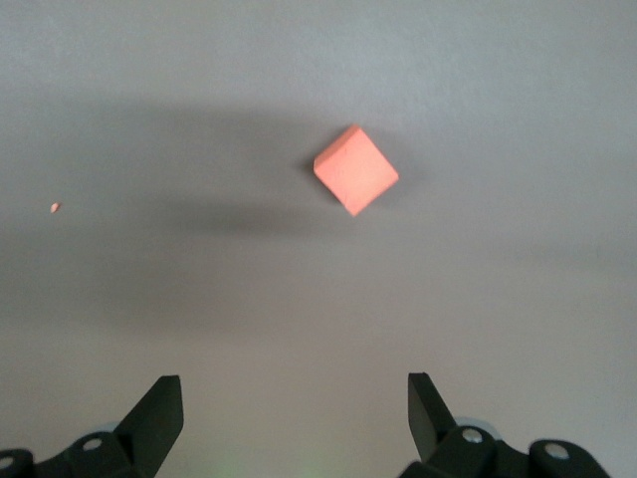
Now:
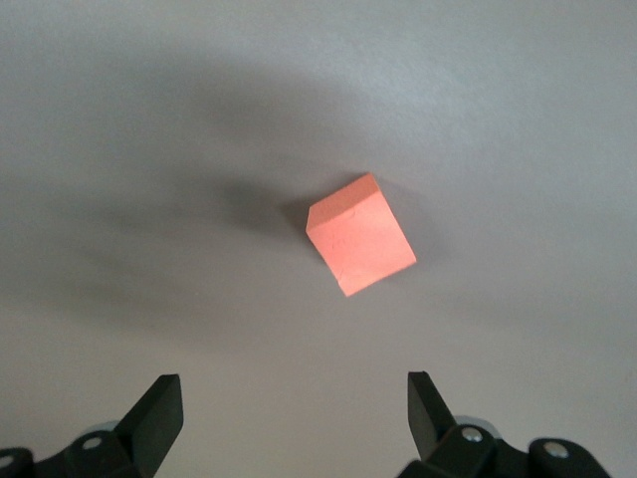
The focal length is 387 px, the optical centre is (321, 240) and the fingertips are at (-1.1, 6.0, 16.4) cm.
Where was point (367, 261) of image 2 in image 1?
[363, 183]
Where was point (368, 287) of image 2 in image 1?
[369, 205]
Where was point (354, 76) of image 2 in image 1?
[328, 53]
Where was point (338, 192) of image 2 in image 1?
[334, 142]
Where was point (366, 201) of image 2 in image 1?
[354, 140]
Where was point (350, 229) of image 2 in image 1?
[345, 162]
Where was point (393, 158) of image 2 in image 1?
[370, 109]
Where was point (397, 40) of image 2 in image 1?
[354, 21]
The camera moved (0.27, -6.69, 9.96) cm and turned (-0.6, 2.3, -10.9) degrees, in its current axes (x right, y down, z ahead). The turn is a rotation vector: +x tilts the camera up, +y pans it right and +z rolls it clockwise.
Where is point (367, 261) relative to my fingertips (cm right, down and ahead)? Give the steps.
Same point in image 1: (363, 183)
Lens distortion: small
With the camera's turn undone = (363, 183) rotated by (0.6, -2.3, 10.9) degrees = (358, 187)
Parallax in y = 187 - 261 = -74 px
Pixels from centre = 187 - 240 = -53 px
Depth = (focal length × move down - pixels from centre × move ahead) / parallax = (387 × (-6.69) - (-53) × 9.96) / (-74) = (-2589.03 - (-527.88)) / (-74) = -2061.15 / (-74) = 27.9 cm
Right of the camera = (x - centre x) × depth / focal length = (367 - 321) × 27.9 / 387 = 3.3 cm
Down from the camera = (y - centre y) × depth / focal length = (261 - 240) × 27.9 / 387 = 1.5 cm
From the fingertips = (right, down, depth) - fingertips = (3.3, 1.5, 27.9) - (-1.1, 6.0, 16.4) = (4.4, -4.5, 11.5) cm
Would the fingertips close on that exact spot? no
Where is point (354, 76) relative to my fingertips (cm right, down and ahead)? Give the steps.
Same point in image 1: (328, 53)
Lens distortion: small
With the camera's turn undone = (328, 53) rotated by (0.6, -2.3, 10.9) degrees = (348, 52)
Parallax in y = 52 - 76 = -24 px
Pixels from centre = 52 - 240 = -188 px
Depth = (focal length × move down - pixels from centre × move ahead) / parallax = (387 × (-6.69) - (-188) × 9.96) / (-24) = (-2589.03 - (-1872.48)) / (-24) = -716.55 / (-24) = 29.9 cm
Right of the camera = (x - centre x) × depth / focal length = (354 - 321) × 29.9 / 387 = 2.5 cm
Down from the camera = (y - centre y) × depth / focal length = (76 - 240) × 29.9 / 387 = -12.7 cm
From the fingertips = (right, down, depth) - fingertips = (2.5, -12.7, 29.9) - (-1.1, 6.0, 16.4) = (3.6, -18.7, 13.5) cm
Would the fingertips close on that exact spot? no
